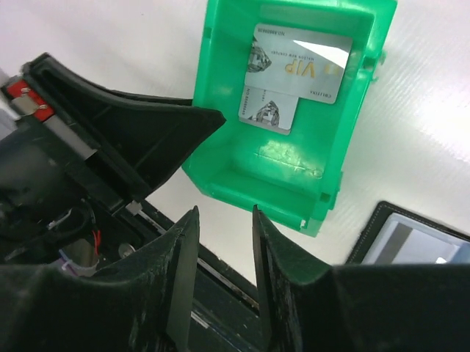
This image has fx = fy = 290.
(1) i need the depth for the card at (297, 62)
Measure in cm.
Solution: Roughly 25.3 centimetres from the viewpoint.
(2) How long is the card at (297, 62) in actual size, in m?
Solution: I'd say 0.084 metres.
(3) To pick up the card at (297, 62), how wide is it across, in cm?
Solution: Just about 5.4 centimetres.
